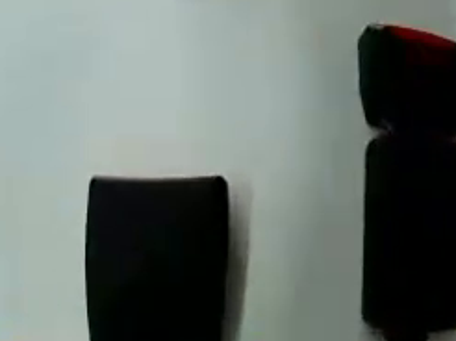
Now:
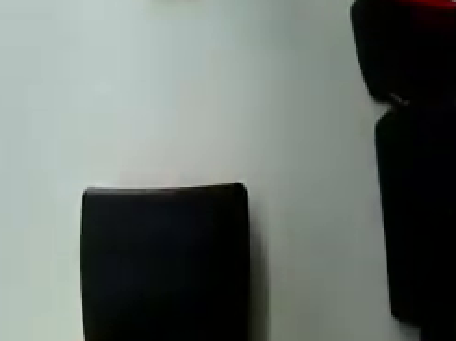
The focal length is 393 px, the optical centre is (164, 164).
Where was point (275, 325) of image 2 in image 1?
[248, 312]
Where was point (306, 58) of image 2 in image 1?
[311, 73]
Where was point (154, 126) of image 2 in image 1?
[164, 119]
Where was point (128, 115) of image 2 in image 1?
[142, 106]
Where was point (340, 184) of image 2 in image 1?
[326, 192]
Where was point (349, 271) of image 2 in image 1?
[324, 273]
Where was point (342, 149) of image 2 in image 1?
[332, 160]
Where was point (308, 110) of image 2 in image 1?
[306, 120]
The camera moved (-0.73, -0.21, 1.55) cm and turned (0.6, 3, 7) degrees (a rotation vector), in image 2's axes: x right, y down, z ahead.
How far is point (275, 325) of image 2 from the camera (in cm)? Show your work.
Match in image 1: (248, 312)
Lens distortion: too large to triangulate
Depth ≈ 12.7 cm
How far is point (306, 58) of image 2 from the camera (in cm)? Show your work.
Match in image 1: (311, 73)
Lens distortion: too large to triangulate
Depth ≈ 15.1 cm
